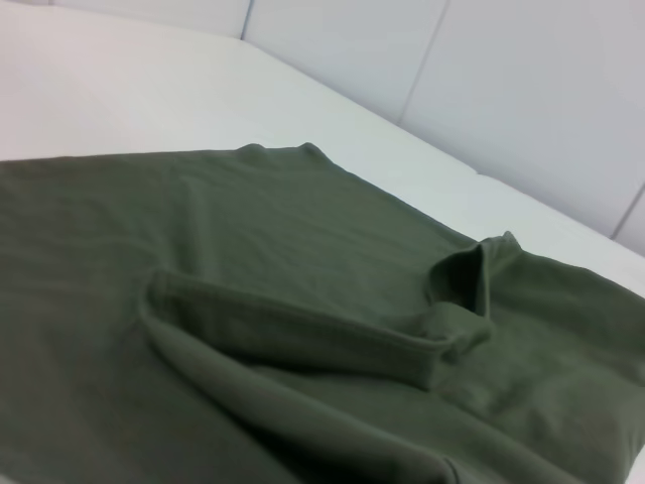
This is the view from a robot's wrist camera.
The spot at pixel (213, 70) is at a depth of 0.934 m.
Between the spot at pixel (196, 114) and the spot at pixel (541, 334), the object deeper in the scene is the spot at pixel (196, 114).
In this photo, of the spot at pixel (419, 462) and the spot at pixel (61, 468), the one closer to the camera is the spot at pixel (61, 468).
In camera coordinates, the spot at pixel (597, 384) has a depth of 0.443 m.
